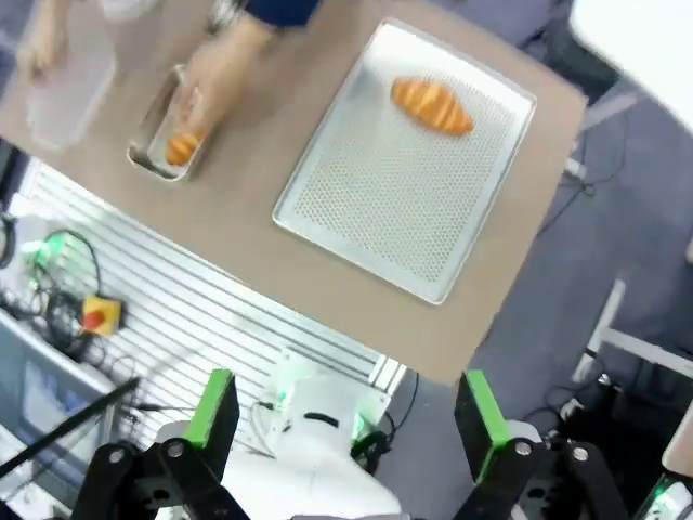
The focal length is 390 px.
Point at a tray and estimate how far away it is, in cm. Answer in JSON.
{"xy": [368, 207], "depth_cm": 61.6}
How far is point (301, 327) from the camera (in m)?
0.768
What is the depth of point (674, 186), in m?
1.480
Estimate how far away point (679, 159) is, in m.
1.467
